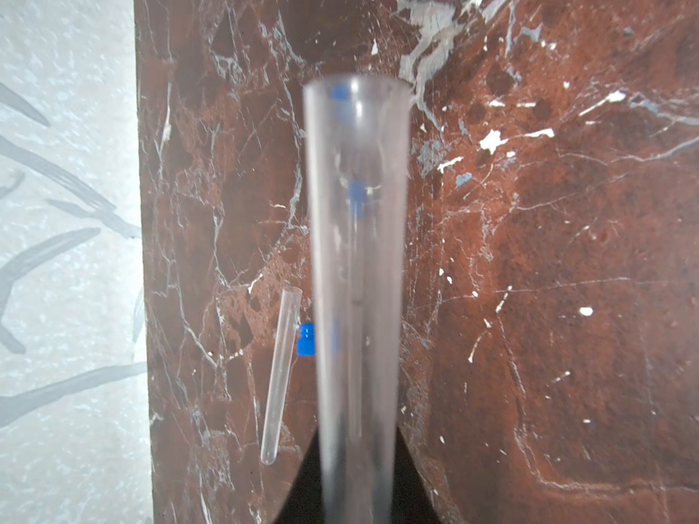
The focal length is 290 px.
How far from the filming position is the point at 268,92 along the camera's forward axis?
0.812 ft

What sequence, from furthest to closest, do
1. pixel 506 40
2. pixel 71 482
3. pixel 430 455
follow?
1. pixel 71 482
2. pixel 430 455
3. pixel 506 40

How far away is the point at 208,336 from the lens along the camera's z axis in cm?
33.1

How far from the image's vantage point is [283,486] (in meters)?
0.259

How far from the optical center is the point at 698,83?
0.323 ft

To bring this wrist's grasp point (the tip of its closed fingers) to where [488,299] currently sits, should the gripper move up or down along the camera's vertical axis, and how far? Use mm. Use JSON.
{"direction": "up", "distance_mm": 32}

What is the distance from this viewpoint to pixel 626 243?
0.369 feet

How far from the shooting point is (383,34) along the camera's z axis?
0.176 m

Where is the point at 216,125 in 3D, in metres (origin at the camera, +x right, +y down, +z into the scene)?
(-0.134, -0.130, 0.301)

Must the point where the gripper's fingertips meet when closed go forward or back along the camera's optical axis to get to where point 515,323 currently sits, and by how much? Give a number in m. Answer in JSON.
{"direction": "forward", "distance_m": 0.043}

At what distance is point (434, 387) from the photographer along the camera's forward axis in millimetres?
165

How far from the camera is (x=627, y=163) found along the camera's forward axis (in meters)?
0.111

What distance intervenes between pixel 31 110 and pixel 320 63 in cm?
43.1

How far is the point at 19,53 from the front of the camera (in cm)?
37.9

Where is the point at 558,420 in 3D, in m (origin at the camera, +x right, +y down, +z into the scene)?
(0.094, 0.067, 0.130)

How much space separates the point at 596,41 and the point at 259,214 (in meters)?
0.237

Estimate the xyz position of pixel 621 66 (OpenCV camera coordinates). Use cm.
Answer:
(10.6, -7.2, 11.1)

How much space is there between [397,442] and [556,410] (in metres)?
0.107

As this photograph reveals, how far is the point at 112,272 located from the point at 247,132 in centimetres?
35.1

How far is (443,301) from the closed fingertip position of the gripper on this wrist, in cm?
8.6

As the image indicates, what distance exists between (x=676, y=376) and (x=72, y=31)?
678 mm

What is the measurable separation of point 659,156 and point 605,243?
34 millimetres

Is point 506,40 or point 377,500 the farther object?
point 506,40

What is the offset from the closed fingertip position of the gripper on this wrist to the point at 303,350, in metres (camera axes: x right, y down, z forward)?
(-0.036, 0.010, 0.120)

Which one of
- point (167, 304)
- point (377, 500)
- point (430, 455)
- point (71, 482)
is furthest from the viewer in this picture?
point (71, 482)

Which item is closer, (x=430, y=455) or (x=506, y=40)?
(x=506, y=40)

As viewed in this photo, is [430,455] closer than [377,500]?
No
